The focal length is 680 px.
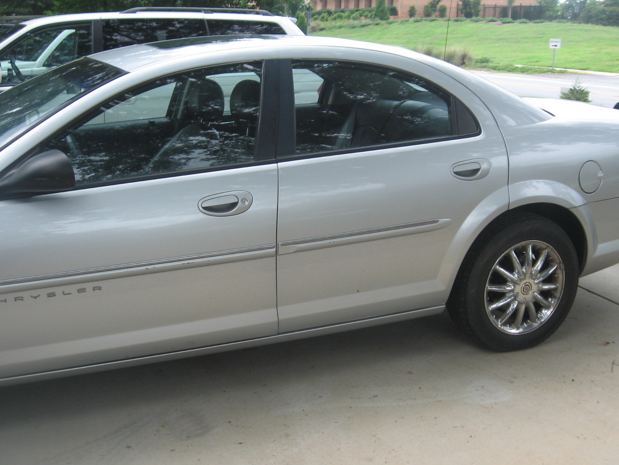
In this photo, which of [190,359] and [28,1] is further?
[28,1]

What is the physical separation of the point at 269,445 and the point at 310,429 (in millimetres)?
216

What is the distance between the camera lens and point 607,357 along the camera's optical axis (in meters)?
3.69

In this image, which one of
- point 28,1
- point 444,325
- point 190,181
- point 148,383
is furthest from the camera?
point 28,1

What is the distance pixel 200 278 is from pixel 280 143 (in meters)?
0.72

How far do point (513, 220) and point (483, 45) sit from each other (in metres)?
46.6

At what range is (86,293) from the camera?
2830 millimetres

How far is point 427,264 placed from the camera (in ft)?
11.1

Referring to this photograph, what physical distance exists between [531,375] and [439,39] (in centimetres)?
4174

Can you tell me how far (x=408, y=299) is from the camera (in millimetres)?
3411

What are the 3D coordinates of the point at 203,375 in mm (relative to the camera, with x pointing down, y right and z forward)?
(758, -562, 3598)

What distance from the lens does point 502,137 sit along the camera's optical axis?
3444mm

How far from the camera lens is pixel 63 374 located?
2.96 meters

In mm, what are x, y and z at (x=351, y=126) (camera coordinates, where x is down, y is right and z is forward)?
(-518, 206, 3308)

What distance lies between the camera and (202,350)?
10.3 feet

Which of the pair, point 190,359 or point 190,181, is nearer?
point 190,181

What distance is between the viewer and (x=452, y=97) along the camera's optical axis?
342cm

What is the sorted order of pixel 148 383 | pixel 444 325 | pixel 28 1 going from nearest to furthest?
pixel 148 383
pixel 444 325
pixel 28 1

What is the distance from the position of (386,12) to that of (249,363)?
64.8 meters

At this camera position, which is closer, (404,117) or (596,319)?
(404,117)

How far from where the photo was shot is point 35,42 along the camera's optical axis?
6.98 meters

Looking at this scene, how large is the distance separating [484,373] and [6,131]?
8.53 ft

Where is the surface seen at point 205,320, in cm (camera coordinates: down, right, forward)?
(40, -47, 306)
